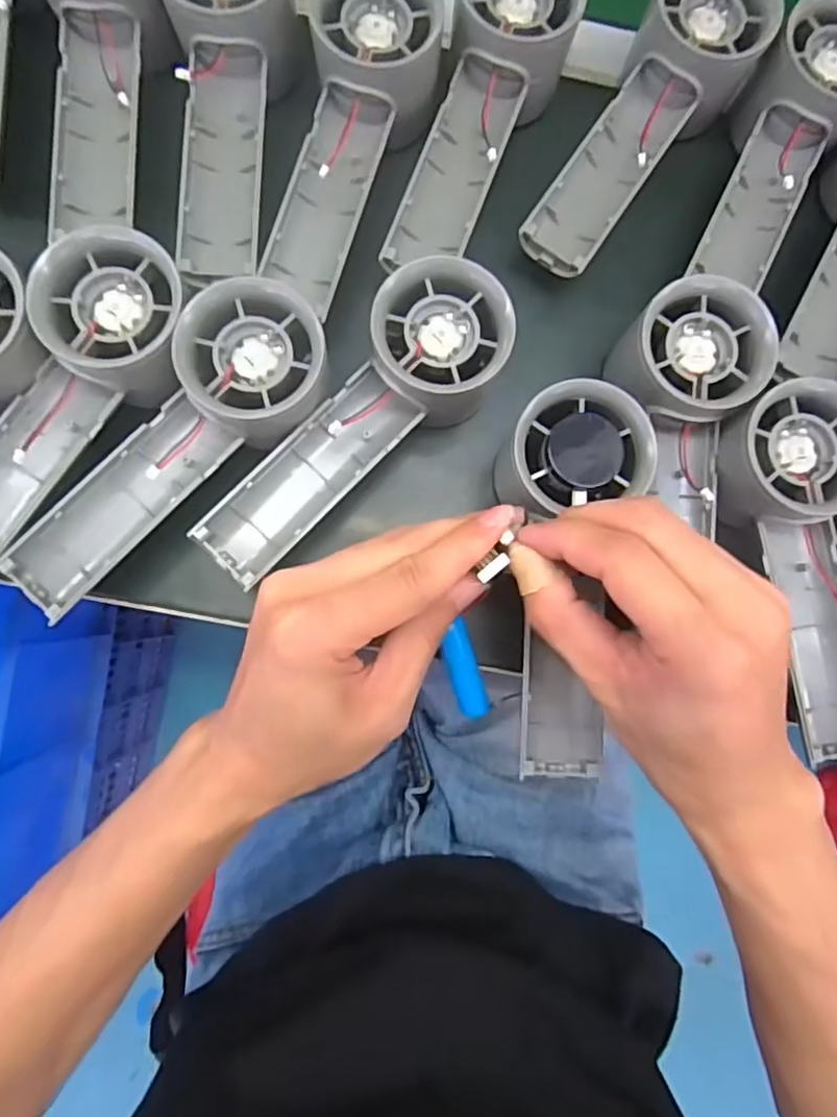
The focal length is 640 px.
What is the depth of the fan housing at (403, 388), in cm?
26.7
